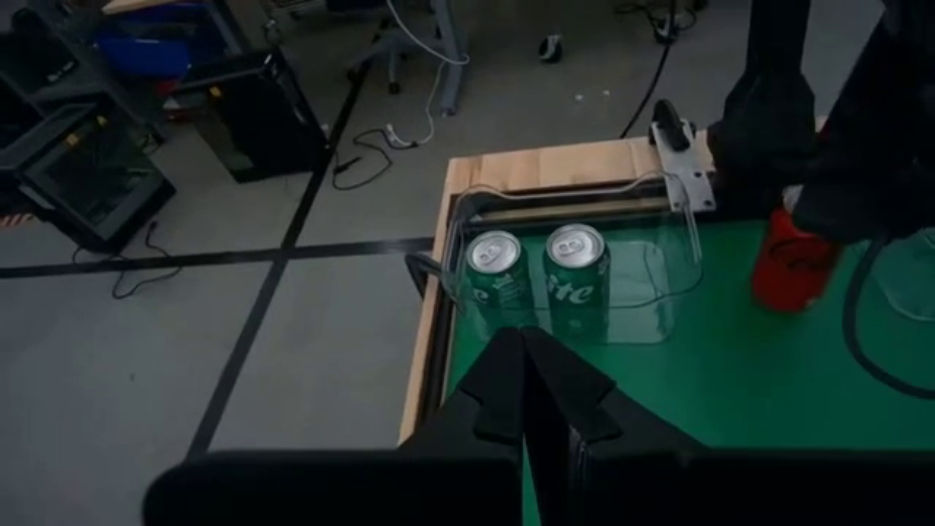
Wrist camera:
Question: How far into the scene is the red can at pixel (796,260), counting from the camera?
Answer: 44.5 cm

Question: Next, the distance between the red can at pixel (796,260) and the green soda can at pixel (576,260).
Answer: 21.1 cm

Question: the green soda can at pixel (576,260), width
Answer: 6.1 cm

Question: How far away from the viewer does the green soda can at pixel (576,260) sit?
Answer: 44.5 cm

